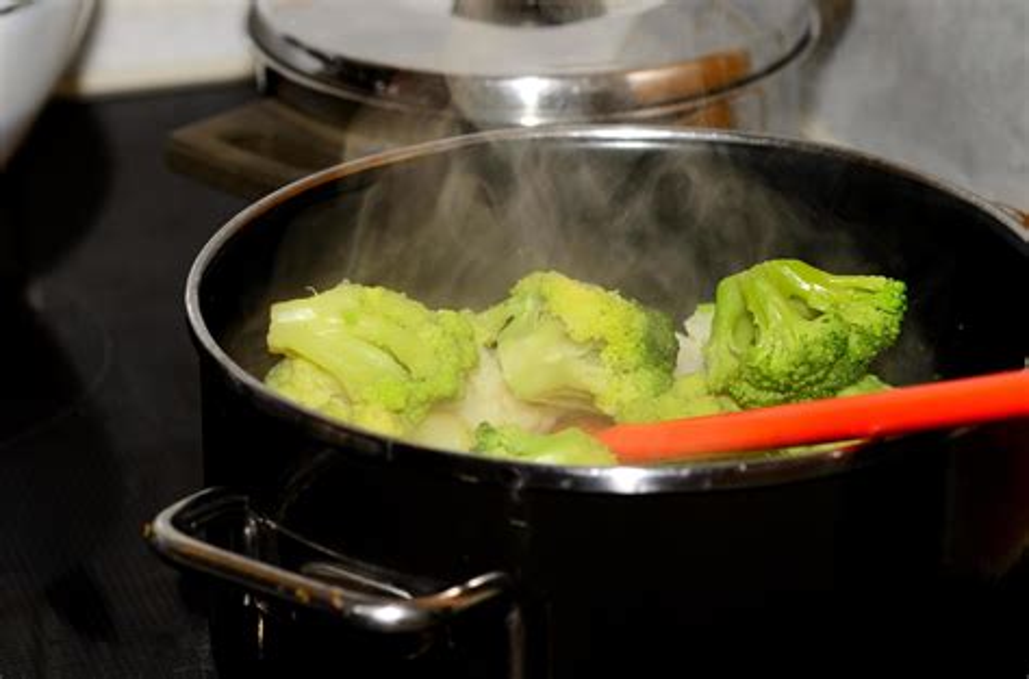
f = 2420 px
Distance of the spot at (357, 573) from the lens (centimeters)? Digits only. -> 59.8
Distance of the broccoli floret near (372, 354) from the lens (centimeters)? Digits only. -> 68.1
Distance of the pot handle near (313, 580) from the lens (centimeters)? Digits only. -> 58.0
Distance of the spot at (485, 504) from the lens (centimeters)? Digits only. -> 57.1
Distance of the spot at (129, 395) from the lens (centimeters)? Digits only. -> 91.0
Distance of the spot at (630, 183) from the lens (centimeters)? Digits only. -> 74.4
